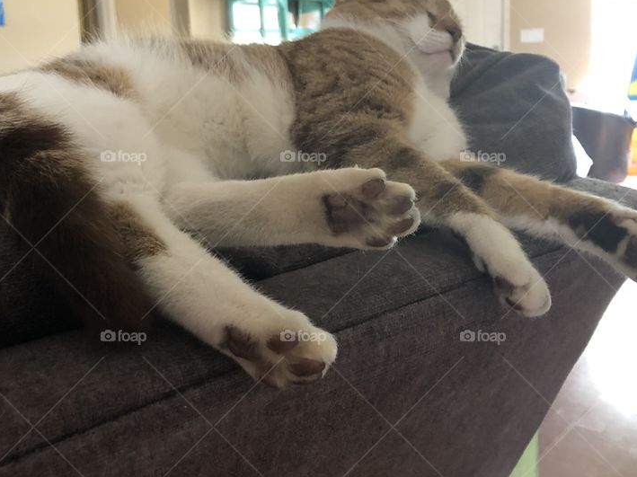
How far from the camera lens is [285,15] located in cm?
513

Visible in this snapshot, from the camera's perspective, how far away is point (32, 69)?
3.63 feet

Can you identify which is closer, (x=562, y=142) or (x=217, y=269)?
(x=217, y=269)

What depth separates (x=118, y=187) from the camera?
33.2 inches

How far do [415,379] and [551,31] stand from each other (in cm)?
658

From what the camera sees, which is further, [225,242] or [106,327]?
[225,242]

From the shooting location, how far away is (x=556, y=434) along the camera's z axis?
5.85 ft

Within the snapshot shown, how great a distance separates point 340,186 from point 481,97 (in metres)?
0.77

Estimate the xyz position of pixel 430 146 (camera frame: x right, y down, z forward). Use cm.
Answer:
(25, -20, 139)

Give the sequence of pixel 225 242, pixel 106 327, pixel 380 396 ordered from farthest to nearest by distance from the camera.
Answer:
pixel 225 242, pixel 380 396, pixel 106 327

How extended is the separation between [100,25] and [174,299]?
18.3 ft

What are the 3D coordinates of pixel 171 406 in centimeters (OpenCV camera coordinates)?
(-13, 15, 55)

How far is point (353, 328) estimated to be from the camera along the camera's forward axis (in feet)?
2.34

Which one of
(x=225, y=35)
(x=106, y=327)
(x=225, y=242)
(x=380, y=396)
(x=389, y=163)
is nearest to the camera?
(x=106, y=327)

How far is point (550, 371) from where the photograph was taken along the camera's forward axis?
110cm

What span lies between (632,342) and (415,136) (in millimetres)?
1440

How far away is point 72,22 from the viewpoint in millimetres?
3960

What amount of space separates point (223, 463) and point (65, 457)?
158mm

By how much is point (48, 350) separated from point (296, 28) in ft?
16.9

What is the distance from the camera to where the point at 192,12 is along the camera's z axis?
5066 millimetres

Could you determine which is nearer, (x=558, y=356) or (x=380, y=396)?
(x=380, y=396)

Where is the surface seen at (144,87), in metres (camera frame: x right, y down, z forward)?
(-0.33, -0.28, 1.14)

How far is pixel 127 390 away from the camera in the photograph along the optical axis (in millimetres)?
537
